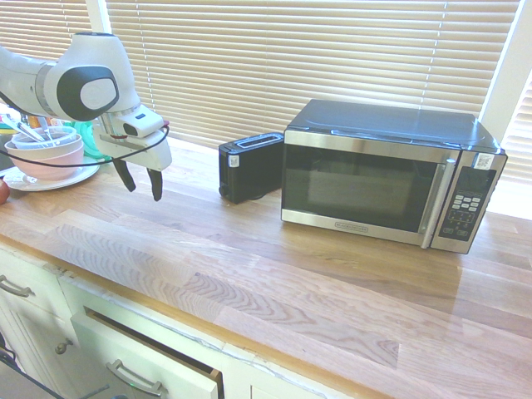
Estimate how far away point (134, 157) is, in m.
0.689
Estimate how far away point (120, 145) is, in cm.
69.2
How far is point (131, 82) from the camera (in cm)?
61.6
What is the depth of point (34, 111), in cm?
55.6
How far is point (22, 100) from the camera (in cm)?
54.2
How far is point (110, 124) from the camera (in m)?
0.628
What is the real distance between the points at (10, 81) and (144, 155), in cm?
23.8
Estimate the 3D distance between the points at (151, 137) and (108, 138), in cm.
13.2
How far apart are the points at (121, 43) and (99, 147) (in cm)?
24.7
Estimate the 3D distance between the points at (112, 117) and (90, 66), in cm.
10.8
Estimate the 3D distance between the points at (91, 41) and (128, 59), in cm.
7.0
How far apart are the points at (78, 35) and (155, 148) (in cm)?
21.8
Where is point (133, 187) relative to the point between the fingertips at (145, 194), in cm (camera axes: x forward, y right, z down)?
1.4, -3.5, -1.6
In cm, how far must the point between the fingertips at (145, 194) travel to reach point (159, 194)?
5.2
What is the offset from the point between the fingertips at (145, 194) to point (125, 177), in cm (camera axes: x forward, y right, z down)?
-1.4, -4.1, -3.8
